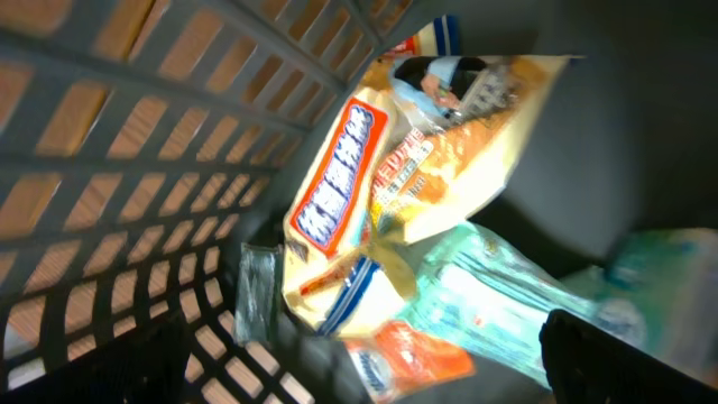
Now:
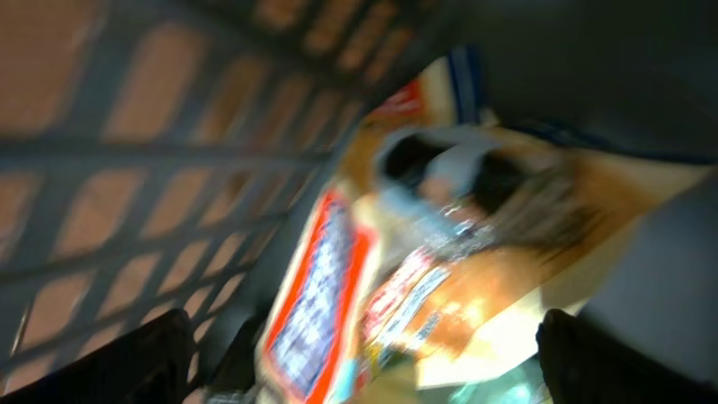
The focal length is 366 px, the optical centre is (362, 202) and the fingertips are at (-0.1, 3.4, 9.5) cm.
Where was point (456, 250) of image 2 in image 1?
[438, 127]
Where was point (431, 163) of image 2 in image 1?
[427, 68]
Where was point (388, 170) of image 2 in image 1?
[398, 75]
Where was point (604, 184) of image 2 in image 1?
[523, 66]
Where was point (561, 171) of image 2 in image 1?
[502, 62]
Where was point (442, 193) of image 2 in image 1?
[433, 87]
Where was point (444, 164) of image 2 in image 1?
[436, 67]
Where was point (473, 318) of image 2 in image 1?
[447, 176]
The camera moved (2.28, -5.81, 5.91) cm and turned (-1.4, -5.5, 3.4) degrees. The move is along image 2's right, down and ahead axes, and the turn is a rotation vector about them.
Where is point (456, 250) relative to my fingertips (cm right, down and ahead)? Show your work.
Match in image 1: (438, 127)
Lens distortion: small
Without the rotation = (438, 127) rotated by (1.4, 5.5, -3.4) degrees = (471, 110)
Parallax in y = 110 - 250 = -140 px
Pixels from centre = 110 - 202 = -92 px
Depth = (focal length * move down - pixels from centre * move ahead) / parallax = (366 * (-5.81) - (-92) * 5.91) / (-140) = (-2126.46 - (-543.72)) / (-140) = -1582.74 / (-140) = 11.3 cm
Right of the camera = (x - centre x) * depth / focal length = (456 - 362) * 11.3 / 366 = 2.9 cm
Down from the camera = (y - centre y) * depth / focal length = (250 - 202) * 11.3 / 366 = 1.5 cm
From the fingertips = (right, down, depth) - fingertips = (2.9, 1.5, 11.3) - (-0.1, 3.4, 9.5) = (3.0, -1.9, 1.8) cm
Between the fingers? no
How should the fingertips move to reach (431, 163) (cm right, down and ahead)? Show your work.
Match in image 1: (427, 68)
Lens distortion: small
Without the rotation = (427, 68) rotated by (1.4, 5.5, -3.4) degrees = (456, 50)
Parallax in y = 50 - 163 = -113 px
Pixels from centre = 50 - 202 = -152 px
Depth = (focal length * move down - pixels from centre * move ahead) / parallax = (366 * (-5.81) - (-152) * 5.91) / (-113) = (-2126.46 - (-898.32)) / (-113) = -1228.14 / (-113) = 10.9 cm
Right of the camera = (x - centre x) * depth / focal length = (431 - 362) * 10.9 / 366 = 2.1 cm
Down from the camera = (y - centre y) * depth / focal length = (163 - 202) * 10.9 / 366 = -1.2 cm
From the fingertips = (right, down, depth) - fingertips = (2.1, -1.2, 10.9) - (-0.1, 3.4, 9.5) = (2.2, -4.6, 1.4) cm
Between the fingers? no
